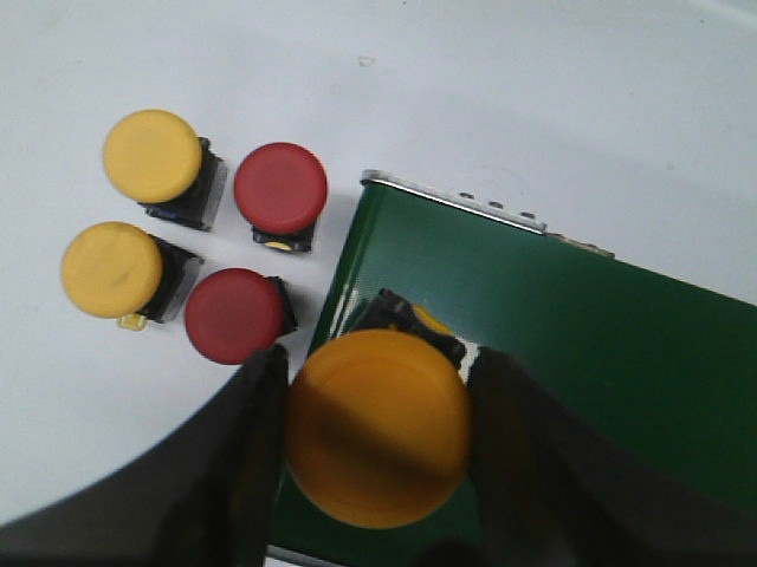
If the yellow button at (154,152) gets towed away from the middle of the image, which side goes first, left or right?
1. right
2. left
2.
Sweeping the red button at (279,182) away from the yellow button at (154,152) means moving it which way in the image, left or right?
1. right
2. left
1.
